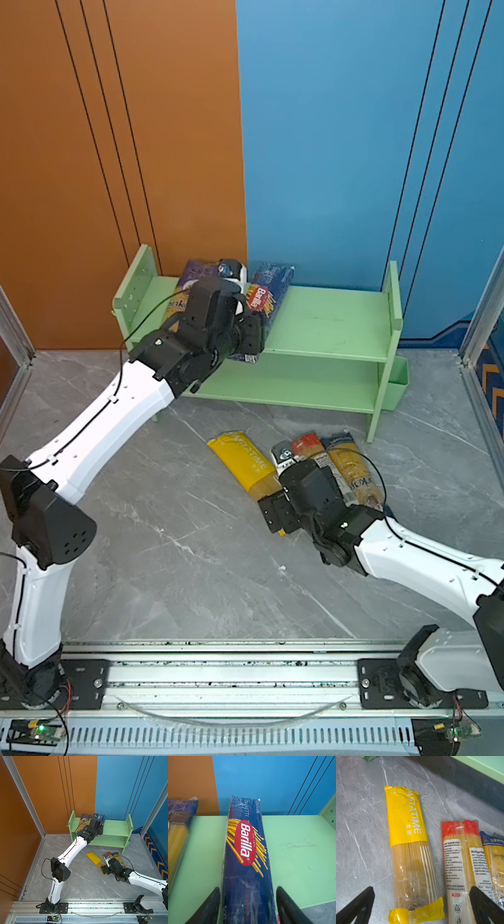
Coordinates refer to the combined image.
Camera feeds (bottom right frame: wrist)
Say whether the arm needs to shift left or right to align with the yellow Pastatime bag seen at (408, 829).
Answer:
left
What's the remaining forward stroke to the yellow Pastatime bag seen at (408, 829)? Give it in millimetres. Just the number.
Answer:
118
